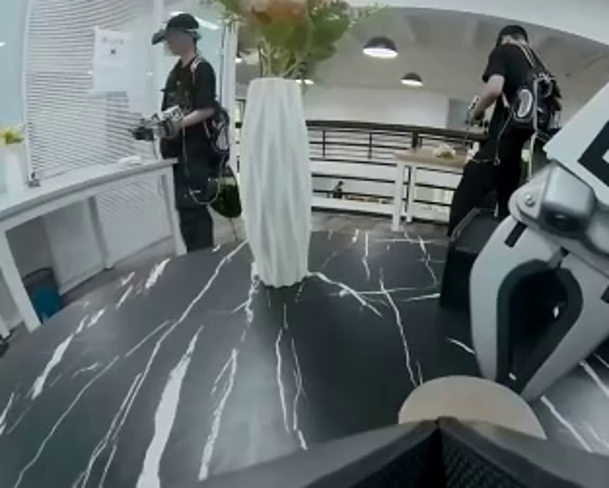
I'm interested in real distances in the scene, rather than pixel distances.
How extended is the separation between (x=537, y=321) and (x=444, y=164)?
1.862 meters

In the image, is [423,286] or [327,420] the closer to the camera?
[327,420]

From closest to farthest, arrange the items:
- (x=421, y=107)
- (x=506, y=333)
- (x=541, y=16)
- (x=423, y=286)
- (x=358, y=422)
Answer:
1. (x=506, y=333)
2. (x=358, y=422)
3. (x=423, y=286)
4. (x=541, y=16)
5. (x=421, y=107)

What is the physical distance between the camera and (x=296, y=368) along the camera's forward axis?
0.222 m

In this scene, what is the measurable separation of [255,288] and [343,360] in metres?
0.155

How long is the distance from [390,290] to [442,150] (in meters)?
2.043

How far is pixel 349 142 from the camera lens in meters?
3.416

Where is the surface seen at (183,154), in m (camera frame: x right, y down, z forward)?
(-0.701, -0.503, 1.764)

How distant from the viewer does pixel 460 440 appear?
0.238ft

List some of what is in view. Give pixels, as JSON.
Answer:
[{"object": "beige shell", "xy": [471, 405]}]

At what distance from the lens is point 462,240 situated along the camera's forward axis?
265mm

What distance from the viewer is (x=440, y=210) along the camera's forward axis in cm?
298.0

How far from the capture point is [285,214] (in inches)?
12.12

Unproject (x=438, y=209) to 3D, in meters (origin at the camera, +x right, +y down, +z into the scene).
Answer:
(1.427, -0.418, 2.981)

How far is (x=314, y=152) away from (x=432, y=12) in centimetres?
201.9

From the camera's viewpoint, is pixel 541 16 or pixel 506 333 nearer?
pixel 506 333

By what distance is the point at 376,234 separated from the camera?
495 millimetres

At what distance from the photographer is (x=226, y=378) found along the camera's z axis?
0.726 feet
